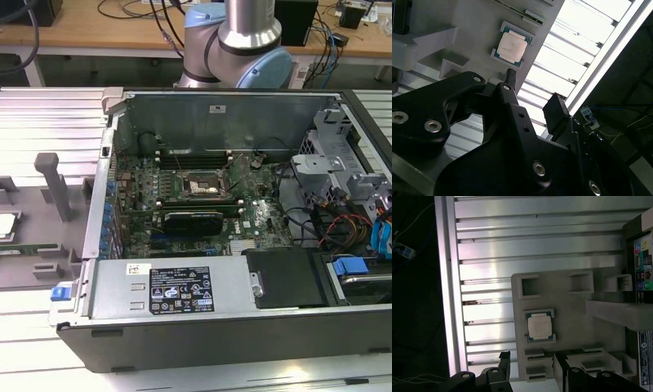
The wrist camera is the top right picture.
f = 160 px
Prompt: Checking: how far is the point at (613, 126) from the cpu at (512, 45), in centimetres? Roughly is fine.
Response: 137

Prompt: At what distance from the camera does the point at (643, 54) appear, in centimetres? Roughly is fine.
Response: 108

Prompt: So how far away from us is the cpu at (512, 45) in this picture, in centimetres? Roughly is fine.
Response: 27

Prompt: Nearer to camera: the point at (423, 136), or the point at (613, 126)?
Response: point at (423, 136)

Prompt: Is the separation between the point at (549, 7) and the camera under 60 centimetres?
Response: yes

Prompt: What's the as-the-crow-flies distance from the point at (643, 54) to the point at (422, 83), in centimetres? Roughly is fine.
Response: 129

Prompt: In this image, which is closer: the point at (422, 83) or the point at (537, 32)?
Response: point at (537, 32)

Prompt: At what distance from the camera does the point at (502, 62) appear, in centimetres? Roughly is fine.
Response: 29

